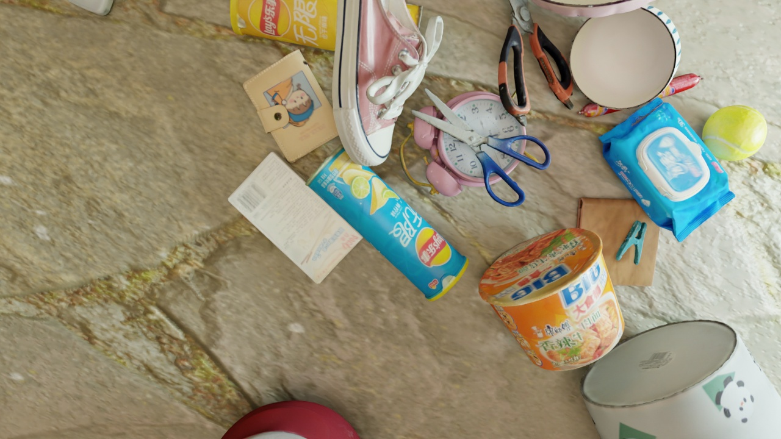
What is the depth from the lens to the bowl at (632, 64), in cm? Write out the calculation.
Edge pixels: (570, 57), (680, 57)
True size across the view ~ 12.6 cm
Size in the image = 680 - 570 = 110 px
Focal length ~ 560 px
Distance = focal length * true size / size in the image = 560 * 12.6 / 110 = 64.1 cm
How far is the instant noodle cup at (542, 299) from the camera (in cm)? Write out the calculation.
Edge pixels: (531, 238), (571, 369)
True size across the view ~ 16.2 cm
Size in the image = sqrt((571 - 531)**2 + (369 - 238)**2) = 137 px
Distance = focal length * true size / size in the image = 560 * 16.2 / 137 = 66.2 cm
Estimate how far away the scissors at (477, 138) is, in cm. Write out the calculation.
Edge pixels: (417, 145), (544, 145)
True size across the view ~ 14.5 cm
Size in the image = 544 - 417 = 127 px
Distance = focal length * true size / size in the image = 560 * 14.5 / 127 = 63.9 cm
